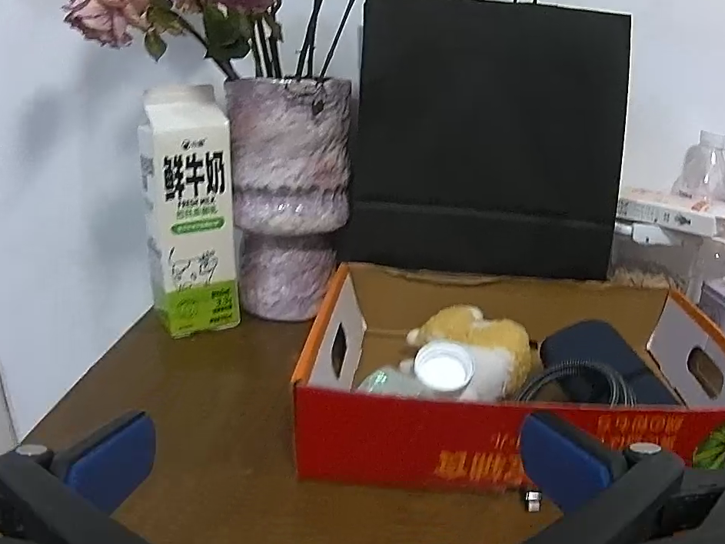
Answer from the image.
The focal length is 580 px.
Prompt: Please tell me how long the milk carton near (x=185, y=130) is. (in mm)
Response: I'd guess 235 millimetres.

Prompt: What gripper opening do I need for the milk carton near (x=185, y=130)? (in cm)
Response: 8.1 centimetres

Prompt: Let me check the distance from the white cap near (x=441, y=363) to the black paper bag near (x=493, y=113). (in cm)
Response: My estimate is 24.8 centimetres.

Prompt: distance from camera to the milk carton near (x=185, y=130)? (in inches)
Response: Depth: 19.2 inches.

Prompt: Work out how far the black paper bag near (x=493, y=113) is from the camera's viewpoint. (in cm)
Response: The black paper bag near (x=493, y=113) sits about 49.7 centimetres away.

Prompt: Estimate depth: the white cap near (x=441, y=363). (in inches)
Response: Maybe 15.0 inches.

